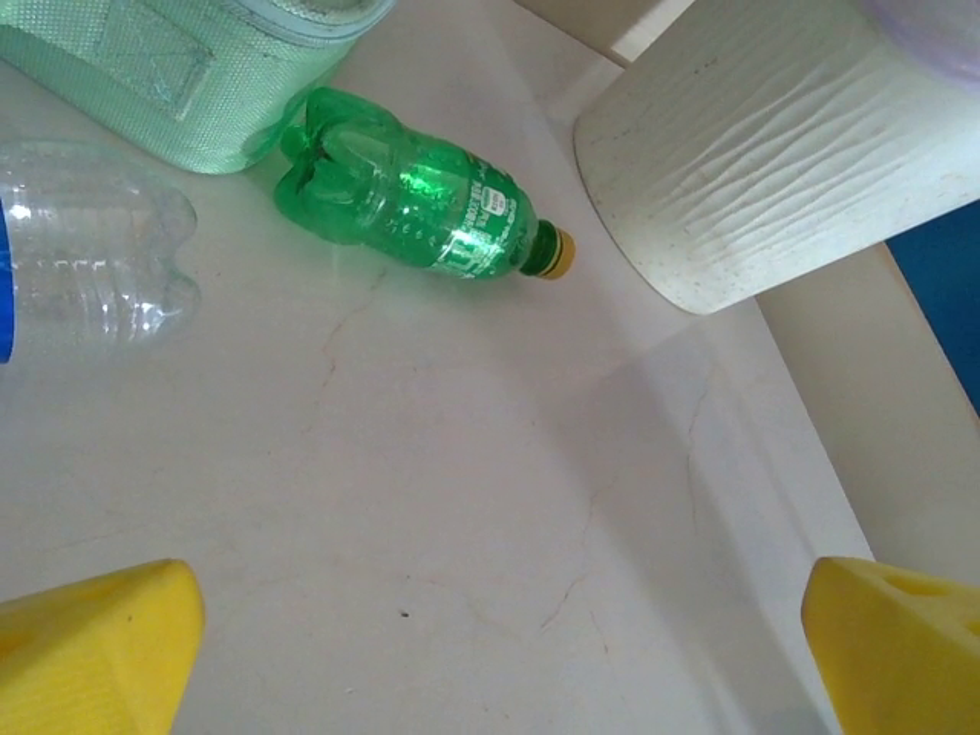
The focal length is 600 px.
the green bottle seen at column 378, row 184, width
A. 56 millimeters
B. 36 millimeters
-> A. 56 millimeters
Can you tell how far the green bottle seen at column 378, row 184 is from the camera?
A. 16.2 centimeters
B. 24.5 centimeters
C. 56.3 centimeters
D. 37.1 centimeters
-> B. 24.5 centimeters
